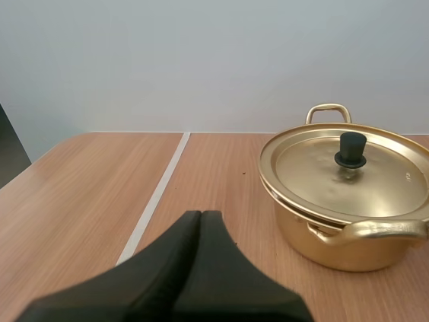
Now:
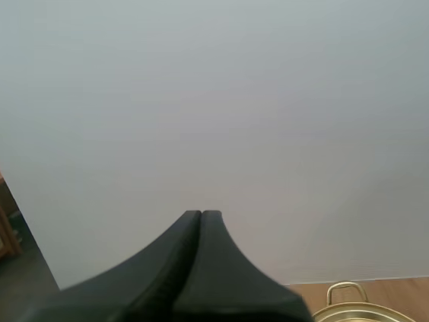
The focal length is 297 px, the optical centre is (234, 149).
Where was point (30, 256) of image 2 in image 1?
[1, 145]
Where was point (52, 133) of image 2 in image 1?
out of view
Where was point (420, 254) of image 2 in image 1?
[411, 108]
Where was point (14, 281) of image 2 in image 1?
out of view
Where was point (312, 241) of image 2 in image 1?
[297, 81]
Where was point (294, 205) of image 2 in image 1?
[284, 30]
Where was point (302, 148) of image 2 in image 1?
out of view
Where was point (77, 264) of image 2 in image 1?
[29, 92]
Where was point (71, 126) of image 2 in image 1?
out of view
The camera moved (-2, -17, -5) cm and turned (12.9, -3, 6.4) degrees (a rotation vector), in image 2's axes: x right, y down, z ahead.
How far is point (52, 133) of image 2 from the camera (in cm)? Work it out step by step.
Match in image 1: out of view, so can't triangulate
Depth by eye ≈ 47.8 cm
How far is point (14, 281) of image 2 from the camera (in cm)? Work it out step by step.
Match in image 1: out of view, so can't triangulate
Depth by eye ≈ 197.1 cm
